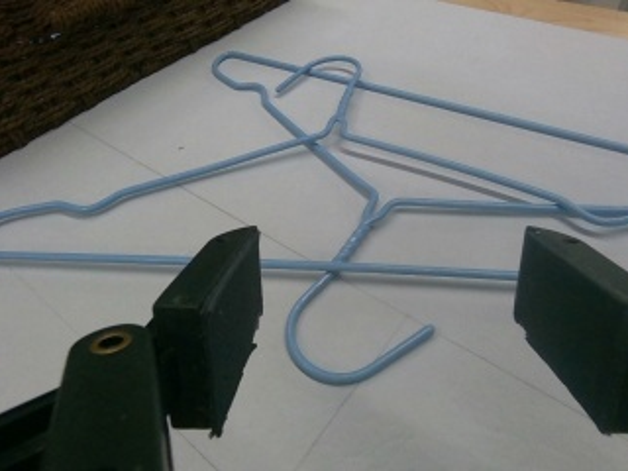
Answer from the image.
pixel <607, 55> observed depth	0.294 m
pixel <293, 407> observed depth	0.168 m
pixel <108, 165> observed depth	0.286 m
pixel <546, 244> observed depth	0.087 m
